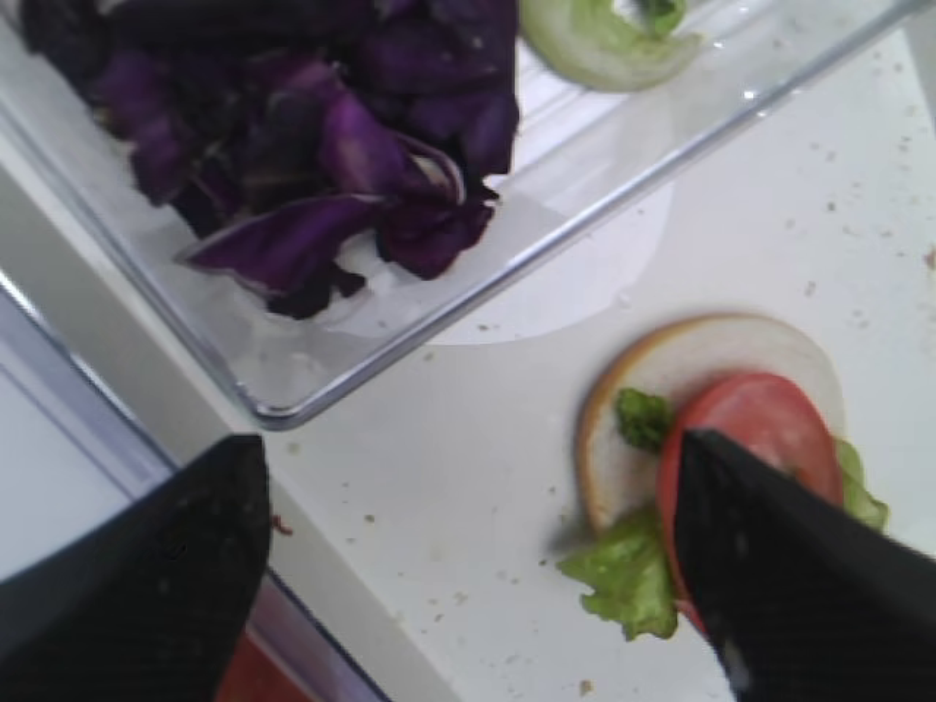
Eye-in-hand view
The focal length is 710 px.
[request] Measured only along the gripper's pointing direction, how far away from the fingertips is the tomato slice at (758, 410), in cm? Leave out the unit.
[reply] 8.0
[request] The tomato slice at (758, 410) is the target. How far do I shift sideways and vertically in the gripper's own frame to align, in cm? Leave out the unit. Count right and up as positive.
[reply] (8.3, -3.1)
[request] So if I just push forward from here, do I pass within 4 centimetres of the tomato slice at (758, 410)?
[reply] no
